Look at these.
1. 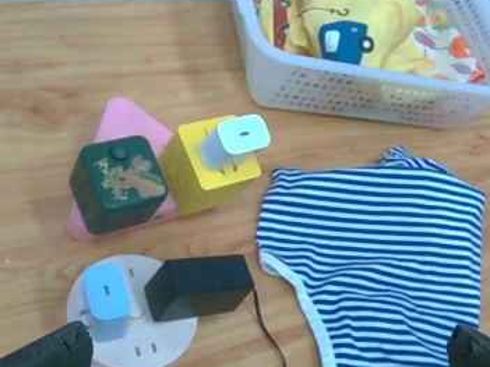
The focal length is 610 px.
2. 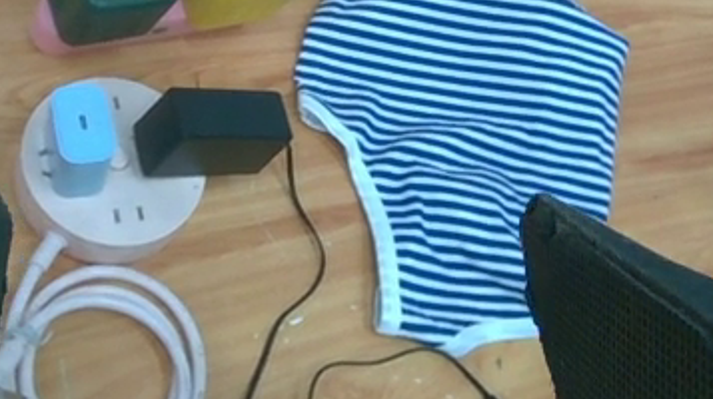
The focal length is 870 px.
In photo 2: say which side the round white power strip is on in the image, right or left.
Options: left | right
left
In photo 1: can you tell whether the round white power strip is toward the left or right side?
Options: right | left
left
